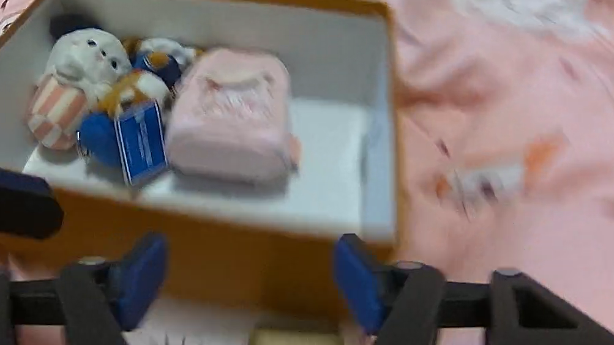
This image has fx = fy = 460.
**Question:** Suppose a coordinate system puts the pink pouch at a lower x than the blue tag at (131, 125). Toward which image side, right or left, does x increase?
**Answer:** left

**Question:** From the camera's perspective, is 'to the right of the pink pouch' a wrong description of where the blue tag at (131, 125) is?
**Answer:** yes

